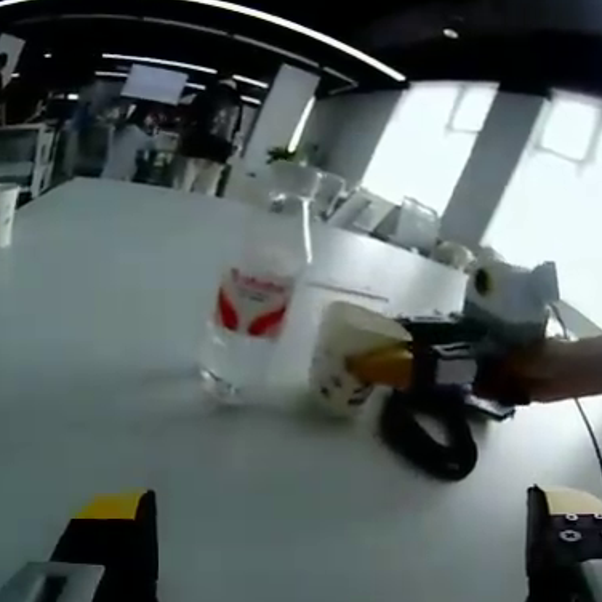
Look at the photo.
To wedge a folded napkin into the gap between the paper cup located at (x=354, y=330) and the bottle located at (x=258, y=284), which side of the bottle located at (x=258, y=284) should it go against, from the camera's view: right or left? right
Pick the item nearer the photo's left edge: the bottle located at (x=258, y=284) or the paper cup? the bottle
